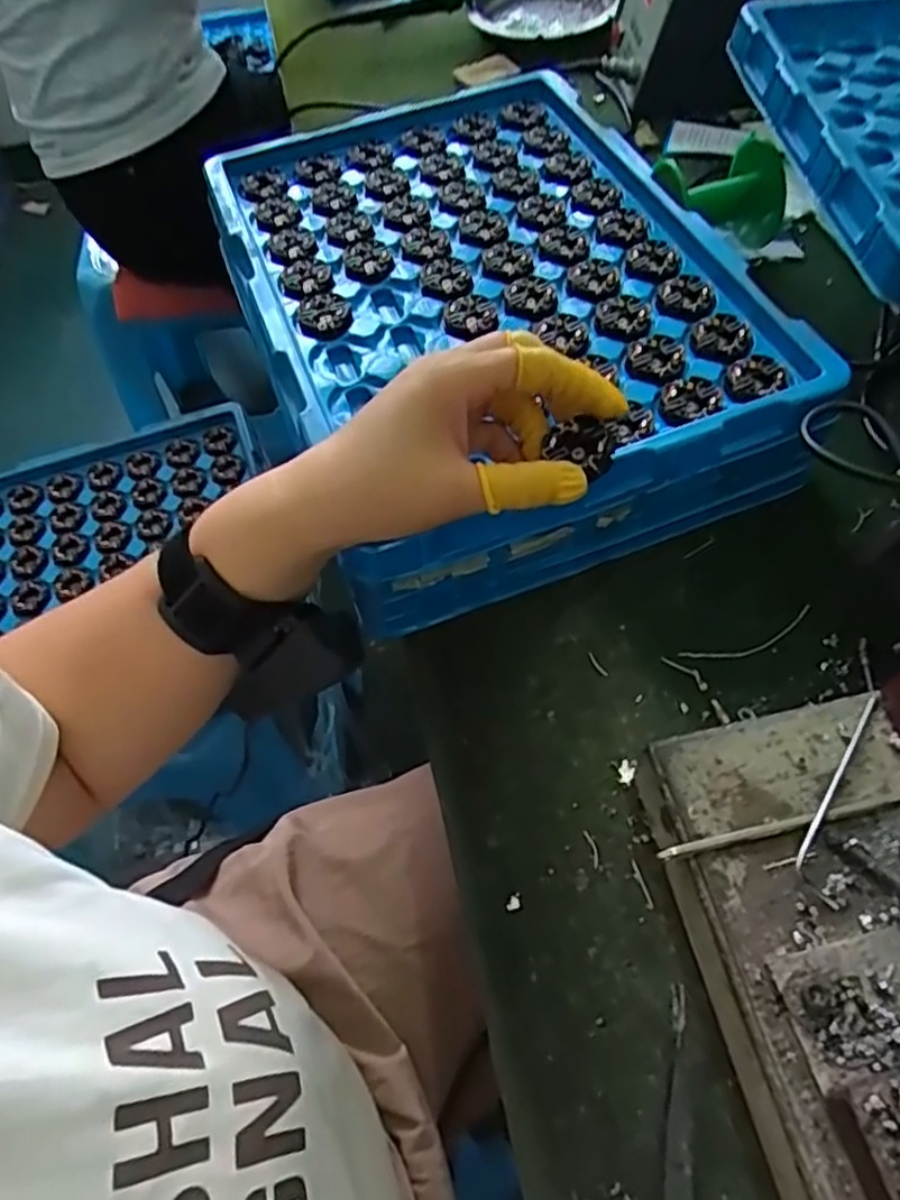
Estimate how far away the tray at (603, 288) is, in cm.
46.4
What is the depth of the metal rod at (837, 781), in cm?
29.0
